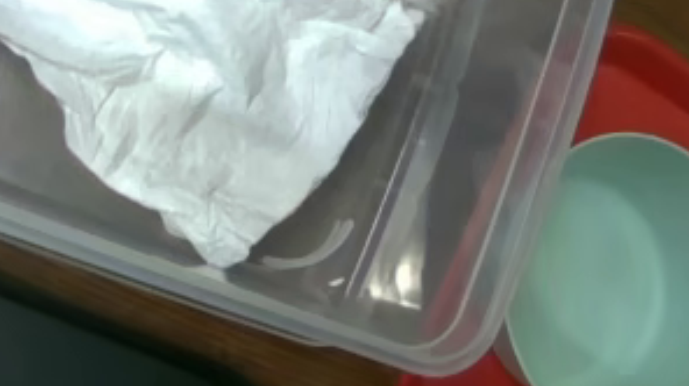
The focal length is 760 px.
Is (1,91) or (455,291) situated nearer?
(455,291)

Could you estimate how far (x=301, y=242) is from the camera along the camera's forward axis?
11.44 inches

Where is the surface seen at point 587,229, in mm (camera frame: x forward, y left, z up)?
(329, -109, -16)

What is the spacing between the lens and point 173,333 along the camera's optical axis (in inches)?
10.92

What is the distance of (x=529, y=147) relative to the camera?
217 mm

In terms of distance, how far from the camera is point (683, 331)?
0.317m

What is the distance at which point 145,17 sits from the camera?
253 mm

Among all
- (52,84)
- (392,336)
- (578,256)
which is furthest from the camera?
(578,256)

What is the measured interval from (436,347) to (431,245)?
90 mm

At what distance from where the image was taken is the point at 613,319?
1.082 feet

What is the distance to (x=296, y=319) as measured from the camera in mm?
202

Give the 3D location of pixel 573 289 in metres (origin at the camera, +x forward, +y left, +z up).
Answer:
(0.325, -0.101, -0.042)

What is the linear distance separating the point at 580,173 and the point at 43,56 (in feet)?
0.707

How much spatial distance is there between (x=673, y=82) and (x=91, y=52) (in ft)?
0.835

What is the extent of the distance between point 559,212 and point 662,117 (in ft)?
0.249

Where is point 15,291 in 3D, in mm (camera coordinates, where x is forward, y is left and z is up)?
(262, 110, -33)

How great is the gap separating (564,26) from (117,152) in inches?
5.95

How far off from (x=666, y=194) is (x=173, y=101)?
0.213 metres

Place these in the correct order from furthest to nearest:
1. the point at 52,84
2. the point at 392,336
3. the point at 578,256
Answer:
1. the point at 578,256
2. the point at 52,84
3. the point at 392,336

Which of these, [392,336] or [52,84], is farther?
[52,84]

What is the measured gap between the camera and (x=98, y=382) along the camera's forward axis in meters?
0.268

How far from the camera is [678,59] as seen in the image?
0.340 m

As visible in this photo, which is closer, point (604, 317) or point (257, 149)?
point (257, 149)
